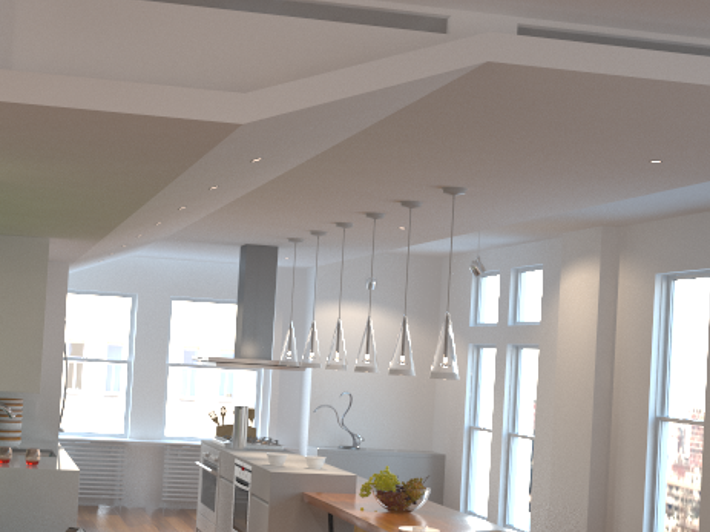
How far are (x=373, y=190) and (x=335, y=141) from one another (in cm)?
171

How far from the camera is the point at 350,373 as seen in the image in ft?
44.9

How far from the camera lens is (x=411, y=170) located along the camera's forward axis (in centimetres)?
655

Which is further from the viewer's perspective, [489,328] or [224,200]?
[489,328]

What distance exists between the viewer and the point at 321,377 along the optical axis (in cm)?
1361

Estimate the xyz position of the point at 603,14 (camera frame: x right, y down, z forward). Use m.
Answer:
(0.76, -0.77, 4.26)

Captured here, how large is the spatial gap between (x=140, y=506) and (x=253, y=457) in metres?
3.83

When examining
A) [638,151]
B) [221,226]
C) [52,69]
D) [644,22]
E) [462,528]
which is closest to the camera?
[52,69]

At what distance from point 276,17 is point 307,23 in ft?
0.32

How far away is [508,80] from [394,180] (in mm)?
2524

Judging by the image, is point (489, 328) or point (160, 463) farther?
point (160, 463)

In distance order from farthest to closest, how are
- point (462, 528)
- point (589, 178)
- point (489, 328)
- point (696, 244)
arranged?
1. point (489, 328)
2. point (696, 244)
3. point (462, 528)
4. point (589, 178)

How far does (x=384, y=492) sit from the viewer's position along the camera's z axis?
26.7ft

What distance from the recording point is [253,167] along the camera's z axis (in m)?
5.87

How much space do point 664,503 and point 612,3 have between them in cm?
597

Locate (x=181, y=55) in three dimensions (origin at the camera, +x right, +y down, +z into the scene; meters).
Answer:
(-0.51, -0.62, 4.03)

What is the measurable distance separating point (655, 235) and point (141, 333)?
19.4 ft

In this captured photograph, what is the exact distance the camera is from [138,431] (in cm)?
1363

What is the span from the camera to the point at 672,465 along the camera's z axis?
936 cm

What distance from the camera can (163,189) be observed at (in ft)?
18.4

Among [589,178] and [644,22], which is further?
[589,178]

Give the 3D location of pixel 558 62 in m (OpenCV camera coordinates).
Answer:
(0.62, -0.62, 4.21)

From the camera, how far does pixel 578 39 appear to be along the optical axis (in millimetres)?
4420
